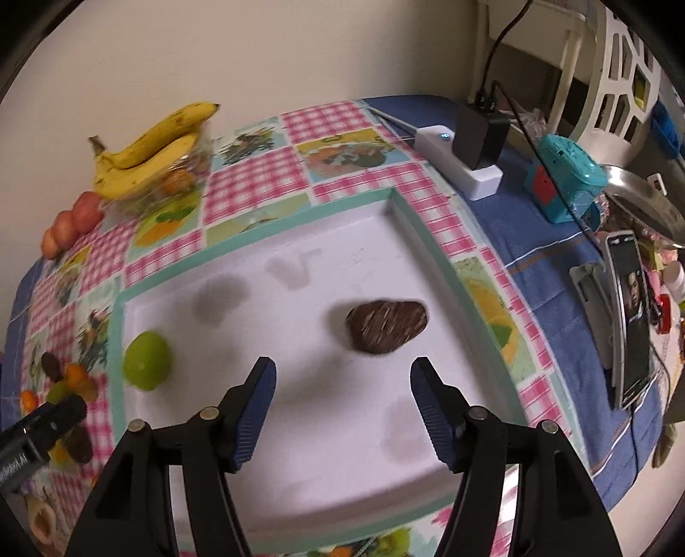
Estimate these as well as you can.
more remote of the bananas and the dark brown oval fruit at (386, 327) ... the bananas
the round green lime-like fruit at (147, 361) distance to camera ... 156 millimeters
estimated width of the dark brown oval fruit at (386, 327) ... 34 millimeters
